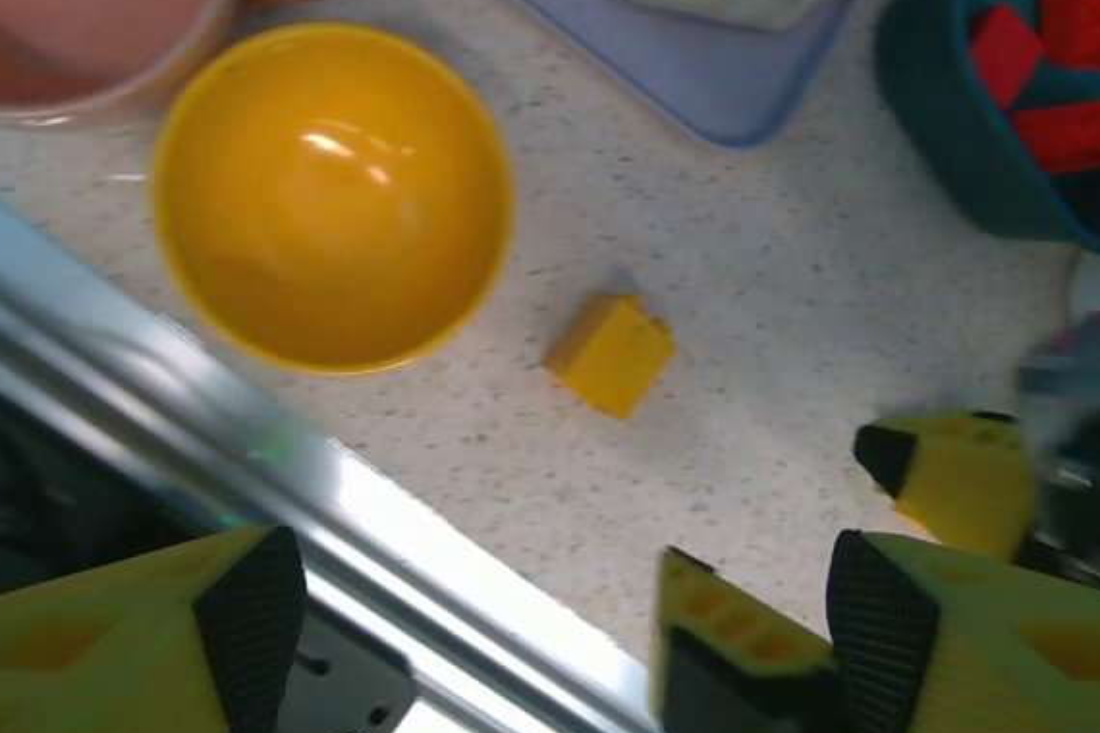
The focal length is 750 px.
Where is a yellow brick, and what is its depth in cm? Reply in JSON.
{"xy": [614, 353], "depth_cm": 29.1}
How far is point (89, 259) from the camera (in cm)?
26.9
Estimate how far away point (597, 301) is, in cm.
31.0
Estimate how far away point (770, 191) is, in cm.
34.4
